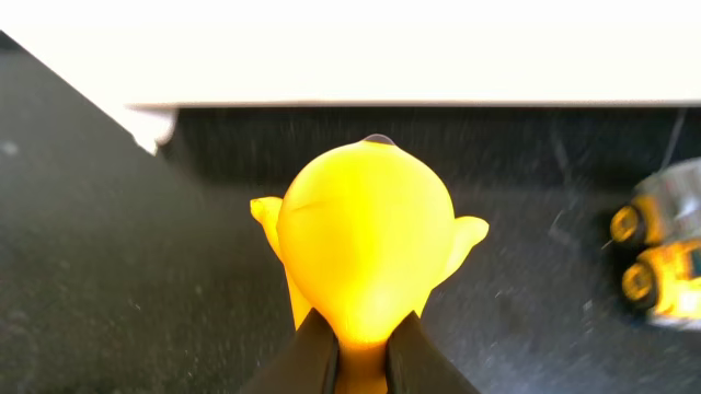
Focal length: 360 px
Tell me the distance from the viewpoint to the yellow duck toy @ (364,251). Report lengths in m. about 0.076 metres
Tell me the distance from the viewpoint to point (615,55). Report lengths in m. about 0.228 metres
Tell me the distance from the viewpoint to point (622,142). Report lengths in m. about 0.305 metres
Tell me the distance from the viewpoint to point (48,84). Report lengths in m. about 0.408 metres
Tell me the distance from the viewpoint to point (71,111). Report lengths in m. about 0.389 metres
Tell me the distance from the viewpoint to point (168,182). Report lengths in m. about 0.341 metres
